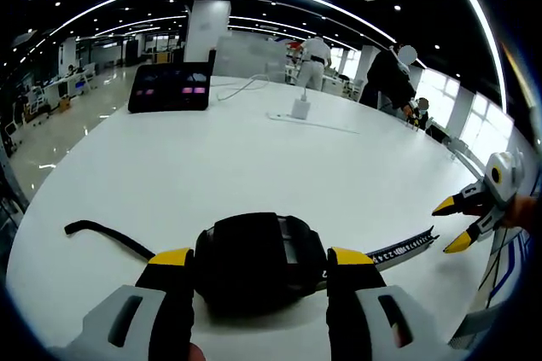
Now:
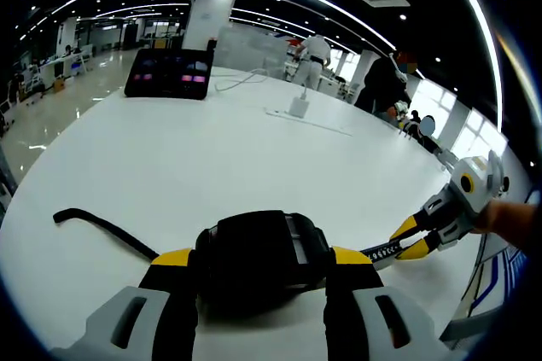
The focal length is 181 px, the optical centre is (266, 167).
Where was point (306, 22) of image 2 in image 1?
[304, 23]
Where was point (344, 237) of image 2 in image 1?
[350, 236]
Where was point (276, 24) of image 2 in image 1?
[274, 28]
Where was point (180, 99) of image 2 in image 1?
[183, 111]
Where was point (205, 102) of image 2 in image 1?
[207, 112]
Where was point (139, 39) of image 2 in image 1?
[141, 54]
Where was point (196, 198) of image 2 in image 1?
[200, 205]
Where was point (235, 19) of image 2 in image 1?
[233, 27]
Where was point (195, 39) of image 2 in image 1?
[195, 50]
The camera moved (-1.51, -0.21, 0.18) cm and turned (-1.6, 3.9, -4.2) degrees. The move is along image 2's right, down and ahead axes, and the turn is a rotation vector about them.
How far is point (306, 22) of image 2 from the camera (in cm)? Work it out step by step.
Same point in image 1: (304, 23)
Lens distortion: too large to triangulate
Estimated depth ≈ 444.9 cm
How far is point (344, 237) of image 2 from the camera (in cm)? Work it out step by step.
Same point in image 1: (350, 236)
Lens distortion: too large to triangulate
Estimated depth ≈ 20.7 cm
